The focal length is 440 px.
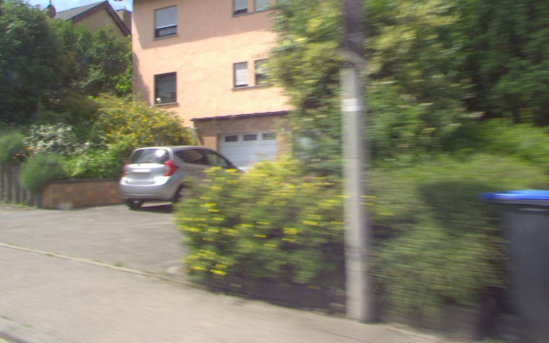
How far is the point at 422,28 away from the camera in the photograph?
5.57 meters

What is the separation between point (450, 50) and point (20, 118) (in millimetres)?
11947

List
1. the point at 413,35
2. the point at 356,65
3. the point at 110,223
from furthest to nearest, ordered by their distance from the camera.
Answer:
the point at 110,223 → the point at 413,35 → the point at 356,65

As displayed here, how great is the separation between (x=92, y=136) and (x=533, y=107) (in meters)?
11.2

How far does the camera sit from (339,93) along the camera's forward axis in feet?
17.4

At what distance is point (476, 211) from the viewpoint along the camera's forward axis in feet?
11.7

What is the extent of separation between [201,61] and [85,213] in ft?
31.7

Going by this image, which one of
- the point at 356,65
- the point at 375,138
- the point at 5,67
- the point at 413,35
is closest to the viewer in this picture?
the point at 356,65

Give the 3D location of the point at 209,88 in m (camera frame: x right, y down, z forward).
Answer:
(-2.61, -3.23, 17.70)

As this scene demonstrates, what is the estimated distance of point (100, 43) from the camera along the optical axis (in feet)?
62.8

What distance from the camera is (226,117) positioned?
1735 centimetres

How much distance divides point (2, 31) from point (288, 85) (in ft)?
34.1

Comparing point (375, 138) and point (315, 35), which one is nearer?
point (375, 138)

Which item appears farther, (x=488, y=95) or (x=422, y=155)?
(x=488, y=95)

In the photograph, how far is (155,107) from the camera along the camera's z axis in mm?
16156

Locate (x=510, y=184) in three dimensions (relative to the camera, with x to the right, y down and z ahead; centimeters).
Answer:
(232, 12, 428)

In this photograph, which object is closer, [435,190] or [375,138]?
[435,190]

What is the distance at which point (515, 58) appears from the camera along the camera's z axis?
6.26 metres

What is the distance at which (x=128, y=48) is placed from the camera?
1948 cm

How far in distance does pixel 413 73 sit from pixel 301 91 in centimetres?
145

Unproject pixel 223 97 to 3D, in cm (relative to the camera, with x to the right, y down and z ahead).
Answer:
(-202, -285, 1742)

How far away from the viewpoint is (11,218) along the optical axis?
8.92 meters

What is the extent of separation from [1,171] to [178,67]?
8735mm
